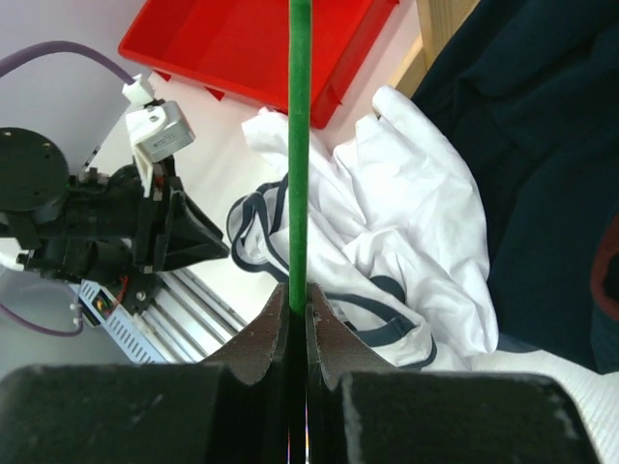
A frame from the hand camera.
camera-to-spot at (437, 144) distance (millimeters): 347
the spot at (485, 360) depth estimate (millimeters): 385
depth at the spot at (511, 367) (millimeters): 376
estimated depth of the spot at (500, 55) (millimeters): 305
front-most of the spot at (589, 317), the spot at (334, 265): spot at (589, 317)
